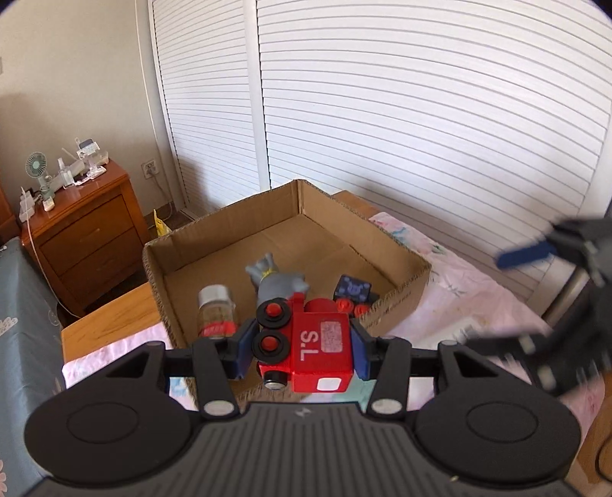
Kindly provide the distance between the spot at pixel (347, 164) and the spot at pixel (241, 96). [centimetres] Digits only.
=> 40.6
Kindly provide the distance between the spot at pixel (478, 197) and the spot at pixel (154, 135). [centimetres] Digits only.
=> 141.0
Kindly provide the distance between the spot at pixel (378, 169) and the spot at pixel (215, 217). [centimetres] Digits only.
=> 35.6
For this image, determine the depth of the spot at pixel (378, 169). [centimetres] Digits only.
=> 55.9
